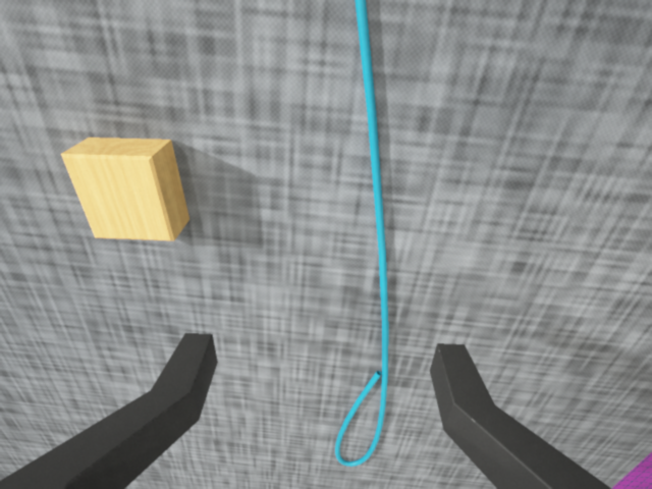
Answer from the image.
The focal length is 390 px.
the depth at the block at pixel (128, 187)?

~13.4 centimetres

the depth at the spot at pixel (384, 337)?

~18.9 centimetres

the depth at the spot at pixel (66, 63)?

~12.9 centimetres

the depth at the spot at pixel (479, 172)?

~14.1 centimetres

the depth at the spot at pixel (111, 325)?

~20.3 centimetres

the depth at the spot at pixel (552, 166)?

~13.8 centimetres

